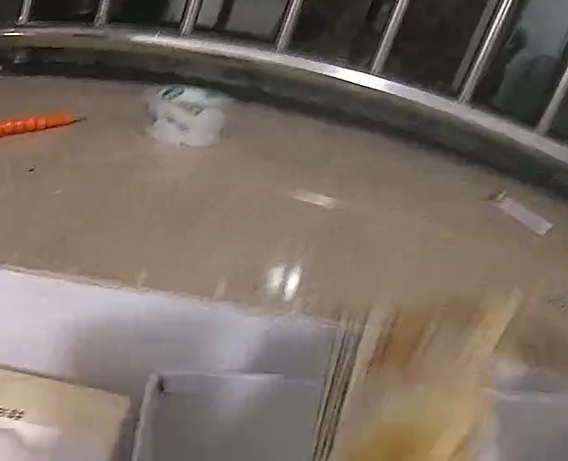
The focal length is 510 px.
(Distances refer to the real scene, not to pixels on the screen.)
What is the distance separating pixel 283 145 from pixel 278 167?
3.27 inches

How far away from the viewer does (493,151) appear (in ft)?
2.574

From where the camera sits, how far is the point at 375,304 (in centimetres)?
30.8

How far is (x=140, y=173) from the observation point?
41.9 cm

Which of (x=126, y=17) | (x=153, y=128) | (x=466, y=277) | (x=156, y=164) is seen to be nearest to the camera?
(x=466, y=277)

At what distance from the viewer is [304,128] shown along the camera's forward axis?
2.256 ft

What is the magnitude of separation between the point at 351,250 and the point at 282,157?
0.645 ft

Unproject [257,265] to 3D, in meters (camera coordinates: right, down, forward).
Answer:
(-0.016, 0.022, 0.319)

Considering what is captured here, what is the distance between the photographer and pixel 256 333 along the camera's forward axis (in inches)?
10.79

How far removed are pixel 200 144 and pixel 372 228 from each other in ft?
0.672

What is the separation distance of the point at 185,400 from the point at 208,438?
1.02 inches

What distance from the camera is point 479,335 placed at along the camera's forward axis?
0.495ft

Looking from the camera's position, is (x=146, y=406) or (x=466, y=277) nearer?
(x=146, y=406)

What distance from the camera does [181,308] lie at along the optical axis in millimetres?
270

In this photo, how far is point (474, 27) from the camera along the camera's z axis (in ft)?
2.105

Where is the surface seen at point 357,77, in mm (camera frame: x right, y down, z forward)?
(86, -204, 639)

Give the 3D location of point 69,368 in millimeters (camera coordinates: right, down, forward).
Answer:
(-134, 74, 281)

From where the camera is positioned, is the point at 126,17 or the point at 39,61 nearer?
the point at 126,17

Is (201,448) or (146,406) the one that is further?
(201,448)

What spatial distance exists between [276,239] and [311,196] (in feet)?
0.343

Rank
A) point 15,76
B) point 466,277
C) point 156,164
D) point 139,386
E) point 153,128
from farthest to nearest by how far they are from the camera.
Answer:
point 15,76 > point 153,128 > point 156,164 > point 466,277 > point 139,386

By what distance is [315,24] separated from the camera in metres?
0.664

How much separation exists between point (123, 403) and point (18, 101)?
49.9cm
